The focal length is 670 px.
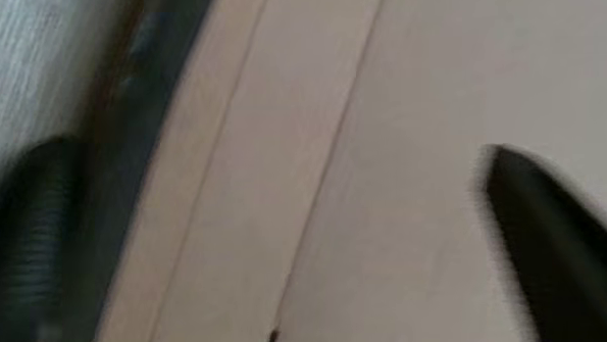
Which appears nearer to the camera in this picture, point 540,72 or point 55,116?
point 55,116

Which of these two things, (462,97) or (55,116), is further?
(462,97)

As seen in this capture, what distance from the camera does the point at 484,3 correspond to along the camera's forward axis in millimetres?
206

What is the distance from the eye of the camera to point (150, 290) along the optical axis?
0.523 feet

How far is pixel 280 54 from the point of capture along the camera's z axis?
0.565 ft

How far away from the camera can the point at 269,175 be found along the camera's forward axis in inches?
6.86

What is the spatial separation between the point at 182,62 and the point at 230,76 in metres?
0.019

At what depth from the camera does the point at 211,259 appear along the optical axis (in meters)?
0.167

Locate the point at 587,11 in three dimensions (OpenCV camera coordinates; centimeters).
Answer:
(9.0, -5.1, 22.7)

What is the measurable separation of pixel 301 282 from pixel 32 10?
0.324 ft

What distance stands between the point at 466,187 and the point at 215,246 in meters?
0.085

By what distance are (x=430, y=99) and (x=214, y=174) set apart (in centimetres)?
7.1

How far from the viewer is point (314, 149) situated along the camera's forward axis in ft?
0.593

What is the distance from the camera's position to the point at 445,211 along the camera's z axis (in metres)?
0.207

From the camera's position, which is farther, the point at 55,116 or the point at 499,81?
the point at 499,81

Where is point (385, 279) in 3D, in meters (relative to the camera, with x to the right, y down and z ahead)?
(0.023, 0.032, 0.198)

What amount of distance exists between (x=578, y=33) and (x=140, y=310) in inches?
6.46

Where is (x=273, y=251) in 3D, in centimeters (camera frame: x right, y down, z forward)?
(-0.8, 2.2, 17.7)

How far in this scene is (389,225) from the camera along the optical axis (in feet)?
0.645

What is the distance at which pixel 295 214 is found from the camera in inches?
7.08
